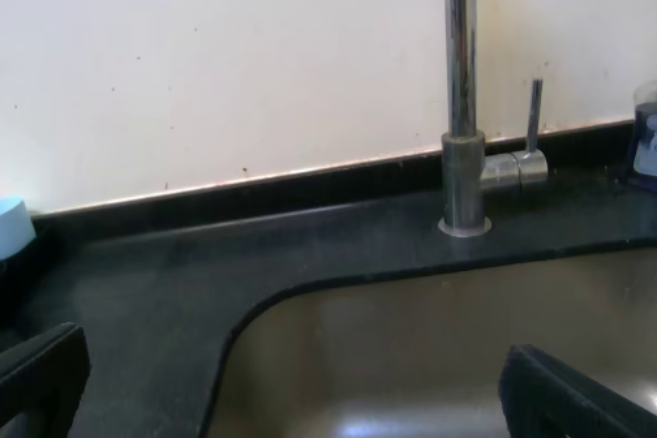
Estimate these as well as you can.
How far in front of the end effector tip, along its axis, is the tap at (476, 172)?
11.6 in
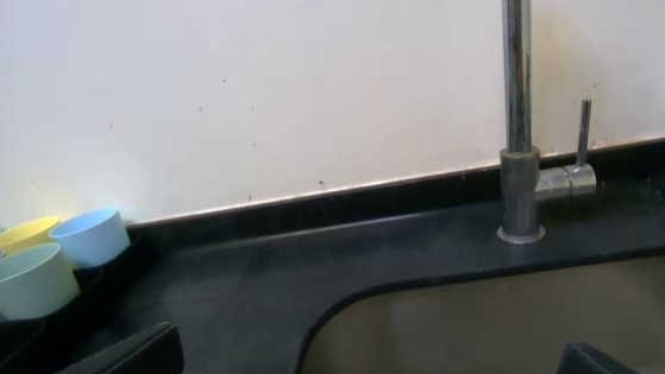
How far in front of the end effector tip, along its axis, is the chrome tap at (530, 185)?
11.6 in
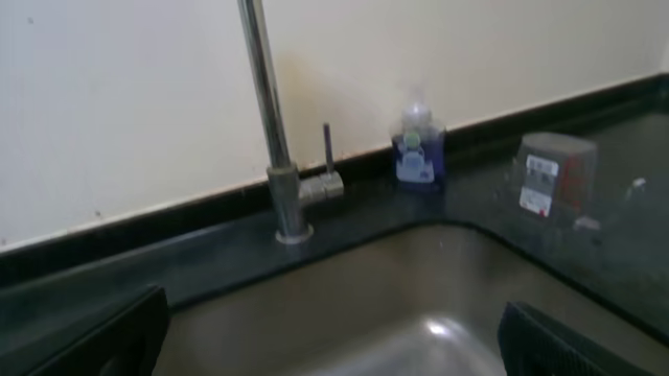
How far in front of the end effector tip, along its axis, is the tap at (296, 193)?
11.9 in
